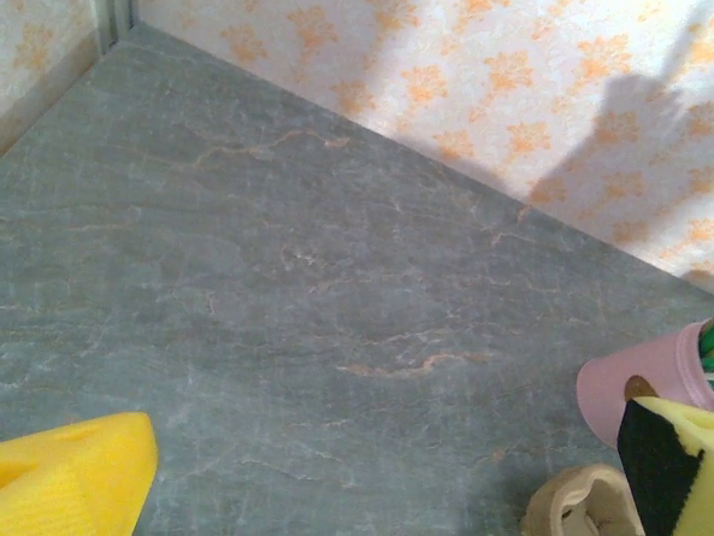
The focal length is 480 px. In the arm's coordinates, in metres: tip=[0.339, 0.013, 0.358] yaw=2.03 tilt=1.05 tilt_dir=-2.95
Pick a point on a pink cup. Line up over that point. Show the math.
Pink cup: pixel (667, 361)
Going straight down, the gripper lands at: (210, 503)
Offset right in the picture ≈ 0.382 m
Offset up in the picture ≈ 0.116 m
Picture right, in the arm's axes = (cos(yaw), sin(yaw)) = (cos(2.03), sin(2.03)) = (-0.443, 0.896)
Picture up, in the arm's axes = (-sin(yaw), cos(yaw)) = (-0.896, -0.443)
Move = offset right × picture right + offset up × picture up = 0.382 × (-0.443, 0.896) + 0.116 × (-0.896, -0.443) = (-0.273, 0.291) m
Target = tip + move = (0.339, 0.013) + (-0.273, 0.291) = (0.066, 0.304) m
Distance to move = √((-0.273)² + 0.291²) = 0.399 m
Lined up before the move (within 0.02 m)? 0.399 ≥ 0.02, so no
